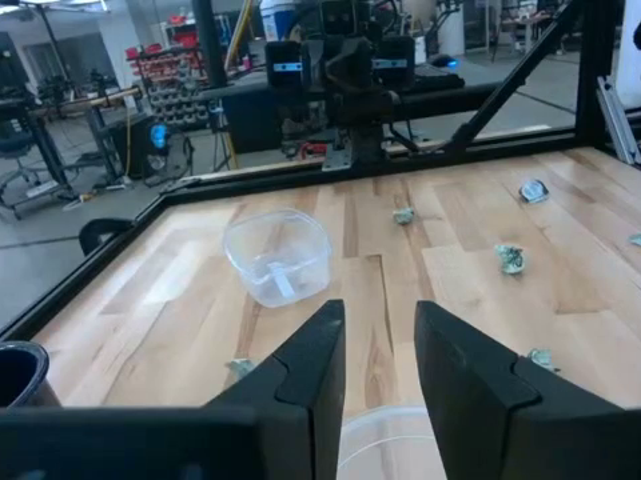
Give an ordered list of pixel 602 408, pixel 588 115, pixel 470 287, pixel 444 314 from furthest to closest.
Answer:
pixel 588 115 > pixel 470 287 > pixel 444 314 > pixel 602 408

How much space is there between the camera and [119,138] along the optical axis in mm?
2919

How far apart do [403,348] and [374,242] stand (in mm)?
132

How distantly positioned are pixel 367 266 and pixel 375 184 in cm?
15.6

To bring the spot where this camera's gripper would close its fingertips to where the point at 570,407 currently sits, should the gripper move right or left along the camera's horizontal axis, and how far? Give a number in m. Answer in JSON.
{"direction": "right", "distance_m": 0.018}

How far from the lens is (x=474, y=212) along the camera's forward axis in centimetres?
40.0

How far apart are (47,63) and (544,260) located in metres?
3.641

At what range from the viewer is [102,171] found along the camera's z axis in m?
3.167

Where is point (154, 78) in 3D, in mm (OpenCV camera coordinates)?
(-1118, -1093, 2968)

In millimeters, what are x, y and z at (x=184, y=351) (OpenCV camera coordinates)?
(-96, 79, 310)

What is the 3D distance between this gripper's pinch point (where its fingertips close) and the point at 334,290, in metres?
0.231

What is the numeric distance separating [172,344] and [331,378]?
27.2 centimetres

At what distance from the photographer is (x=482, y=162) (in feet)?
1.625

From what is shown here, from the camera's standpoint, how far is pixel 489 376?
2.60 inches

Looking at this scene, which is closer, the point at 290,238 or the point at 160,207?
the point at 290,238

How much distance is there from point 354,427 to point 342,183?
1.064 feet

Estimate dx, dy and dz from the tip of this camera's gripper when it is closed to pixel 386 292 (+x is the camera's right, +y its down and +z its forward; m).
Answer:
(0.035, 0.020, 0.215)

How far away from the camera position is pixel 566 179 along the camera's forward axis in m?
0.422

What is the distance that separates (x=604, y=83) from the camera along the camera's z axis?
543 mm

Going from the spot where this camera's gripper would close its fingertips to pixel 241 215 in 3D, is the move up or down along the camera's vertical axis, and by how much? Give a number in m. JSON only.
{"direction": "up", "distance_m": 0.047}

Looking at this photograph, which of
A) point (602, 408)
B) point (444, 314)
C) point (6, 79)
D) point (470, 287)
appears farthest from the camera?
point (6, 79)

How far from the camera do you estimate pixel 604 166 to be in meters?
0.430

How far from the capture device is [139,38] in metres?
3.190

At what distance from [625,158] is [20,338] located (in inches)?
24.09

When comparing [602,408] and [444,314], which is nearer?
[602,408]

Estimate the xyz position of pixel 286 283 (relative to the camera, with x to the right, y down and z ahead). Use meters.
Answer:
(-0.027, 0.035, 0.346)
